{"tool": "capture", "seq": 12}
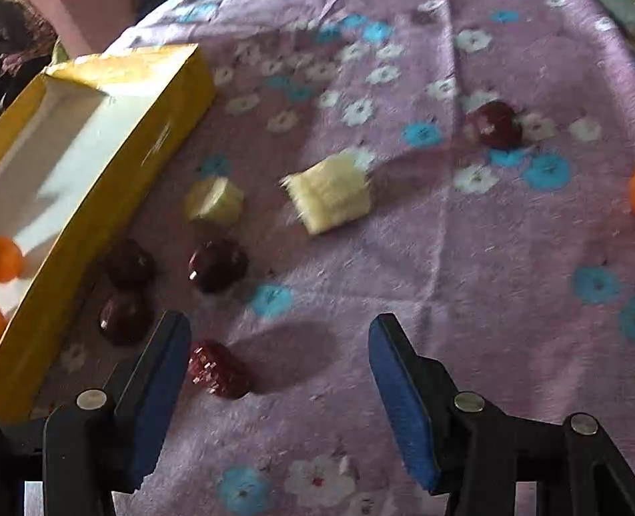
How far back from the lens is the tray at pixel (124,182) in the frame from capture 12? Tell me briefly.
220 mm from the camera.
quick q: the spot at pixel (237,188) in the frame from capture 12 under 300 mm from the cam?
Yes
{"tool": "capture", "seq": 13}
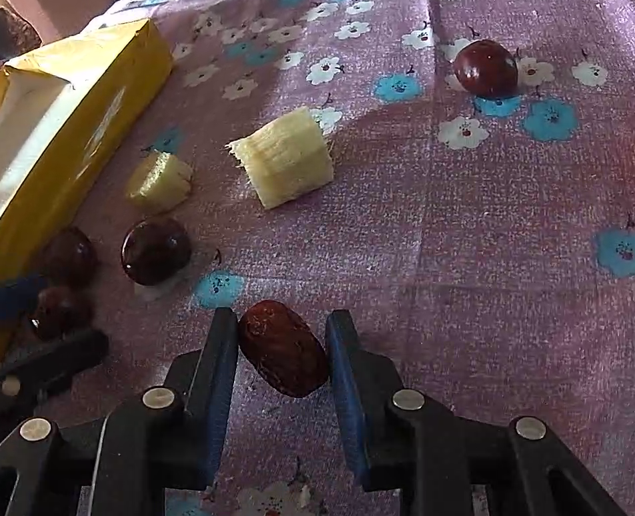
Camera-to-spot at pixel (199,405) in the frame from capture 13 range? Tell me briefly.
Estimated at 80 mm.
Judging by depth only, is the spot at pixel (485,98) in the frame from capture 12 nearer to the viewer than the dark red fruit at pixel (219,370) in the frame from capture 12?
No
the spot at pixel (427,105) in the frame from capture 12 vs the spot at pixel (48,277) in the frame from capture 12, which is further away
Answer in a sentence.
The spot at pixel (427,105) in the frame from capture 12 is the more distant one.
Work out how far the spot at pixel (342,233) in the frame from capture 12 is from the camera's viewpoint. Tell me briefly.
Somewhere near 195 mm.
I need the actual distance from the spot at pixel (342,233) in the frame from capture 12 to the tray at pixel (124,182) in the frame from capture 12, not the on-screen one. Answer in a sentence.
The distance is about 132 mm.
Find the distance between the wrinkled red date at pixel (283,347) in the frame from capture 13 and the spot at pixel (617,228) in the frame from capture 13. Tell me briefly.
Close to 119 mm.
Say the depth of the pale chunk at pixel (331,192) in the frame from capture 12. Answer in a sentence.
It's roughly 179 mm from the lens.
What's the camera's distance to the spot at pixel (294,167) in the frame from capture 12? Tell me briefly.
Depth: 225 mm.
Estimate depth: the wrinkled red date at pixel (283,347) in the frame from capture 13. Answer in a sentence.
It's about 108 mm away.
